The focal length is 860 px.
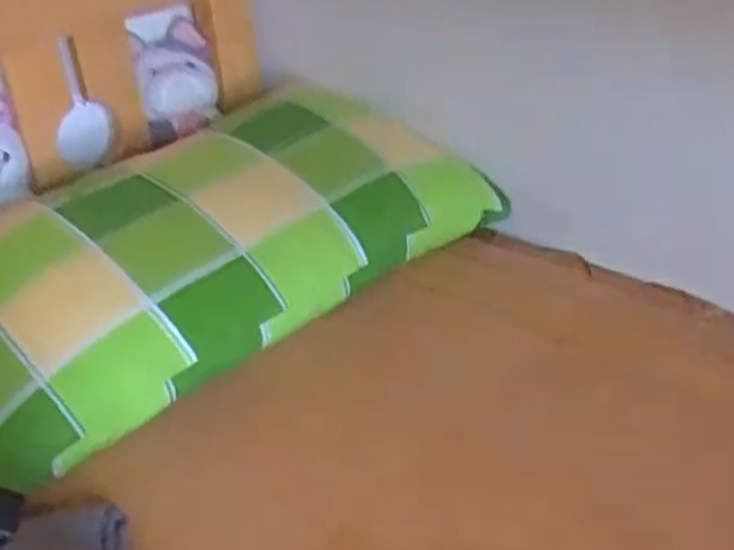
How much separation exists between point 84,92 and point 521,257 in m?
0.614

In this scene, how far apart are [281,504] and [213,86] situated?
67.8 cm

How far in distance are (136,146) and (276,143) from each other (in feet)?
0.630

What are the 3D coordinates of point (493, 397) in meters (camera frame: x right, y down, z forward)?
(0.122, 0.118, 0.827)

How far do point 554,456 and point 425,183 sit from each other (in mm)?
394

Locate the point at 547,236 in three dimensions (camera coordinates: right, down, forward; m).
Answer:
(0.262, -0.055, 1.240)

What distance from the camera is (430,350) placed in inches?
33.46

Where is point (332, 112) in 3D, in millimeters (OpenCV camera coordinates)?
(-51, -241, 1267)

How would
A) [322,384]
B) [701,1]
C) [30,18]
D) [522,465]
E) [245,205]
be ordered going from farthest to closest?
[30,18] > [245,205] > [322,384] > [522,465] > [701,1]

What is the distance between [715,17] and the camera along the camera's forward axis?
0.701 metres

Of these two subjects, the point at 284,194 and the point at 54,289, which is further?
the point at 284,194

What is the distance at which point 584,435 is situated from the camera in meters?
0.789

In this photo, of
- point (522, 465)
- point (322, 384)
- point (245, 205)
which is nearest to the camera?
point (522, 465)

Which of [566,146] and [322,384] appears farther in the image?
[566,146]

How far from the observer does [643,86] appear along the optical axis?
0.817m

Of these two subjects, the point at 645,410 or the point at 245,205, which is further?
the point at 245,205

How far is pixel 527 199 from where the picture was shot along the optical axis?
1190 mm

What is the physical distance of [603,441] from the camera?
0.782 metres

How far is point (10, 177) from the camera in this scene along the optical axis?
42.26 inches

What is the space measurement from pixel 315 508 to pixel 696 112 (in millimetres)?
533

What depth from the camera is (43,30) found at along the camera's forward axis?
113.7cm

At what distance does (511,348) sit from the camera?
0.891m

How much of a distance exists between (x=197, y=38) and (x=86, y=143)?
0.214 metres
